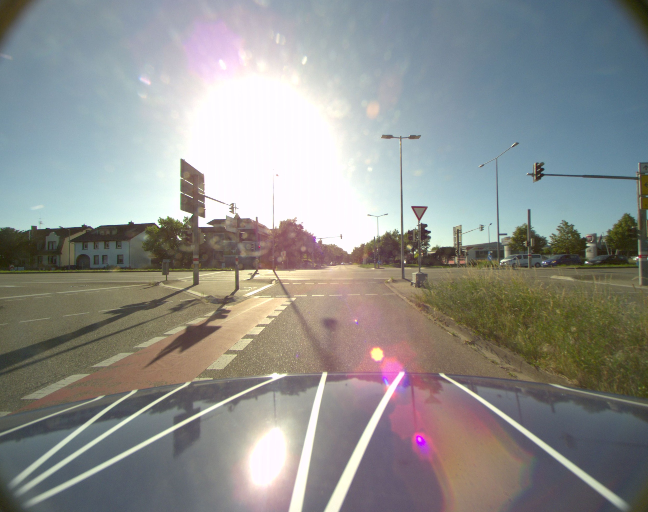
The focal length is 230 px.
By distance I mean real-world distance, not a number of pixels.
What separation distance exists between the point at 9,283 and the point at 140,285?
10.8 metres

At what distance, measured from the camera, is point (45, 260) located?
166 feet

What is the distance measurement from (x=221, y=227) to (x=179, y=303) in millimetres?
46885

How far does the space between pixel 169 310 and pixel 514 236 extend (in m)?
58.0

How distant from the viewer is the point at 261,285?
41.8ft

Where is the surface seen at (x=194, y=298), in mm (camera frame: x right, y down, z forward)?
(-5372, 1656, 9350)

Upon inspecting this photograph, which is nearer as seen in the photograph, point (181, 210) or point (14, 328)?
point (14, 328)

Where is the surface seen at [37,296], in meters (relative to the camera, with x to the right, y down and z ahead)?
(-13.39, 1.74, 10.57)

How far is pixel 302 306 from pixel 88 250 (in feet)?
210

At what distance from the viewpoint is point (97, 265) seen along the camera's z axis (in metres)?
47.8

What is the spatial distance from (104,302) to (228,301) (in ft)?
17.7

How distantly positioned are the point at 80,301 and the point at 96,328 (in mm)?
5425

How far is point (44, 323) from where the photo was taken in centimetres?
620

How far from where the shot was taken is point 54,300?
960cm

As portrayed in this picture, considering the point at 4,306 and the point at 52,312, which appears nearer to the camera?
the point at 52,312

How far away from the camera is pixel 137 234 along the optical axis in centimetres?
4730

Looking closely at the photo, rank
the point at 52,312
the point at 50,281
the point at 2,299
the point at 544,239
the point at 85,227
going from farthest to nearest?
the point at 85,227 > the point at 544,239 > the point at 50,281 > the point at 2,299 > the point at 52,312

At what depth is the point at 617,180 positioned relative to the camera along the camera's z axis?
1109 cm

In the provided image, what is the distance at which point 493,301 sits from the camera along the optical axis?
203 inches

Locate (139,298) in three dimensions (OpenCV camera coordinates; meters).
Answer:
(-7.82, 1.69, 9.60)

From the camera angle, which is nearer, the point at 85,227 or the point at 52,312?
the point at 52,312

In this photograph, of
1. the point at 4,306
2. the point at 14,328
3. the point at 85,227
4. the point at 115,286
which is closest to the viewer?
the point at 14,328

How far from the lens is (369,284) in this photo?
13.3 meters
